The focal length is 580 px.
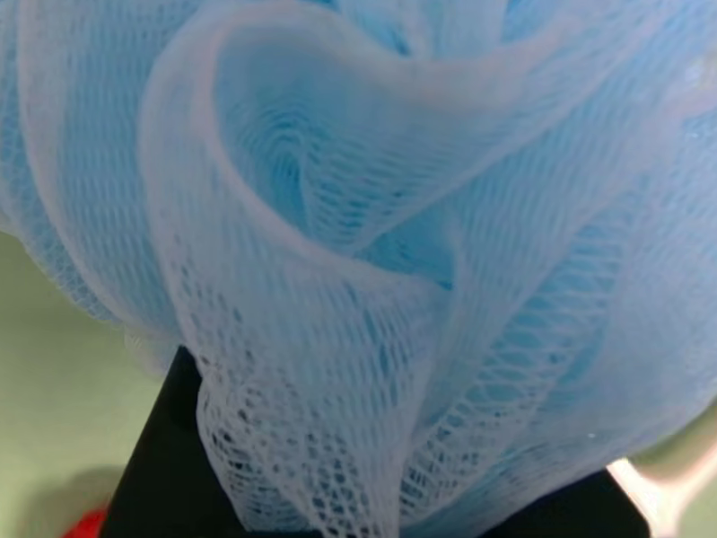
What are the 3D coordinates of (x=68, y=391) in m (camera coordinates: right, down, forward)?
(-0.086, 0.036, 0.161)

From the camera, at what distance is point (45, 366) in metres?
0.159

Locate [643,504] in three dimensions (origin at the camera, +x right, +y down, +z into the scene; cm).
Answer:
(8.3, 6.9, 18.1)

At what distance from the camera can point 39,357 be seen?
6.23 inches

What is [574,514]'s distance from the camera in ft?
0.244

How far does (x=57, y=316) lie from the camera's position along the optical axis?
0.515ft

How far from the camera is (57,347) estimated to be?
15.9 cm

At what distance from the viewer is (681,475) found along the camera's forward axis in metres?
0.186

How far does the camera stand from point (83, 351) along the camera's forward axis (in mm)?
160

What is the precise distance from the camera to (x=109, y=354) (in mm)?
162

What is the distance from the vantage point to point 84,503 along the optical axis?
16.7 centimetres

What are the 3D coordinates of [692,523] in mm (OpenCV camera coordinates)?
(107, 82, 201)
